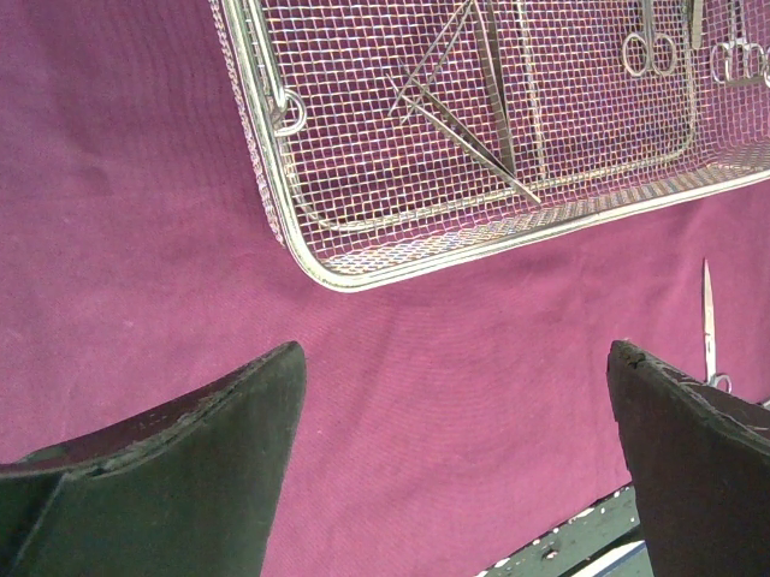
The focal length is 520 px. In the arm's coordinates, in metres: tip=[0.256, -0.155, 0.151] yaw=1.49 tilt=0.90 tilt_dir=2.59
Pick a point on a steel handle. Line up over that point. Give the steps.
Steel handle: at (283, 93)
Going straight down, the gripper lands at: (324, 300)
Offset right in the picture ≈ -0.031 m
Offset up in the picture ≈ 0.085 m
Picture right, in the arm's axes = (cos(yaw), sin(yaw)) = (cos(1.49), sin(1.49)) = (0.081, 0.997)
Picture up, in the arm's axes = (-sin(yaw), cos(yaw)) = (-0.997, 0.081)
Move = offset right × picture right + offset up × picture up = -0.031 × (0.081, 0.997) + 0.085 × (-0.997, 0.081) = (-0.087, -0.024) m
New position = tip + move = (0.256, -0.155) + (-0.087, -0.024) = (0.169, -0.179) m
Distance to move = √((-0.087)² + (-0.024)²) = 0.090 m
Already lined up (within 0.02 m)? 0.090 ≥ 0.02, so no
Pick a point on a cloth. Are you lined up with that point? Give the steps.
Cloth: at (126, 283)
Going straight down, the gripper lands at: (324, 300)
Offset right in the picture ≈ -0.087 m
Offset up in the picture ≈ 0.013 m
Picture right, in the arm's axes = (cos(yaw), sin(yaw)) = (cos(1.49), sin(1.49)) = (0.081, 0.997)
Picture up, in the arm's axes = (-sin(yaw), cos(yaw)) = (-0.997, 0.081)
Move = offset right × picture right + offset up × picture up = -0.087 × (0.081, 0.997) + 0.013 × (-0.997, 0.081) = (-0.020, -0.086) m
New position = tip + move = (0.256, -0.155) + (-0.020, -0.086) = (0.236, -0.241) m
Distance to move = √((-0.020)² + (-0.086)²) = 0.088 m
Lined up (within 0.02 m)? 0.088 ≥ 0.02, so no
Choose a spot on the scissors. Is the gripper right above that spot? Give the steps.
Scissors: at (651, 36)
Going straight down, the gripper lands at: (324, 300)
Offset right in the picture ≈ 0.235 m
Offset up in the picture ≈ 0.174 m
Picture right, in the arm's axes = (cos(yaw), sin(yaw)) = (cos(1.49), sin(1.49)) = (0.081, 0.997)
Picture up, in the arm's axes = (-sin(yaw), cos(yaw)) = (-0.997, 0.081)
Move = offset right × picture right + offset up × picture up = 0.235 × (0.081, 0.997) + 0.174 × (-0.997, 0.081) = (-0.154, 0.248) m
New position = tip + move = (0.256, -0.155) + (-0.154, 0.248) = (0.102, 0.093) m
Distance to move = √((-0.154)² + 0.248²) = 0.292 m
Lined up (within 0.02 m)? 0.292 ≥ 0.02, so no
